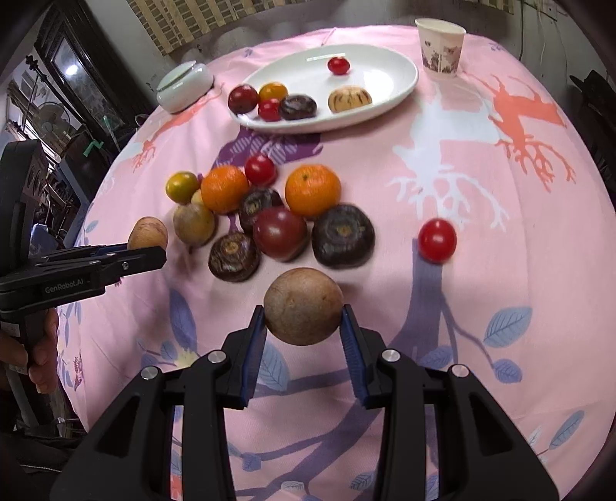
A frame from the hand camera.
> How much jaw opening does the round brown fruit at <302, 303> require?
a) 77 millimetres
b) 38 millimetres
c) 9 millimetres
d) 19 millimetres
b
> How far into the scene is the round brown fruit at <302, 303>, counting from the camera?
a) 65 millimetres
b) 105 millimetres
b
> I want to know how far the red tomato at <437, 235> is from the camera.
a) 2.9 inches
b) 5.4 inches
b
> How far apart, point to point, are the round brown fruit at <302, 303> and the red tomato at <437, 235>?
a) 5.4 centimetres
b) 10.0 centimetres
b
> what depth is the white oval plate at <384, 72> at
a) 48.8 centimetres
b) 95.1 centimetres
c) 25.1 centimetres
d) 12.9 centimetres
c
